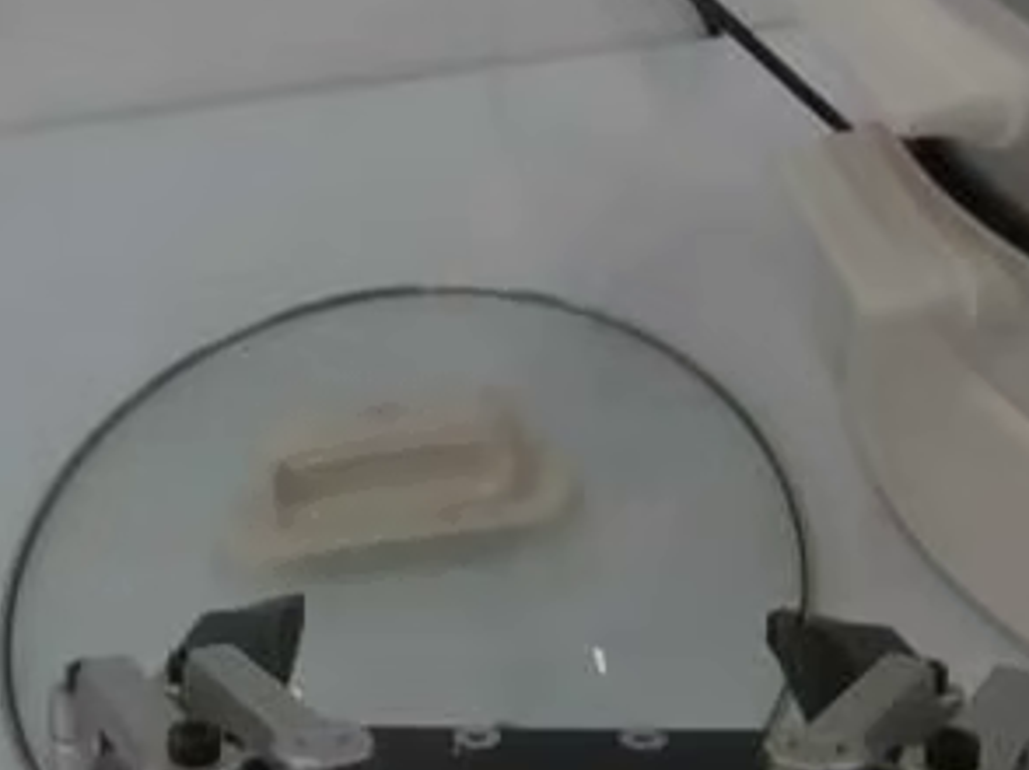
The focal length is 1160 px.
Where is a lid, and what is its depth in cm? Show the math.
Pixel: (460, 460)
Opposite edges: (50, 510), (795, 506)
Span in pixels = sqrt((795 - 50)**2 + (510 - 506)**2) = 745 px
True span ~ 27.7 cm
Depth = focal length * true span / span in pixels = 1160 * 27.7 / 745 = 43.1 cm
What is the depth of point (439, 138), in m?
0.607
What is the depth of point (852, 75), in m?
0.290
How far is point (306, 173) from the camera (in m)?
0.589
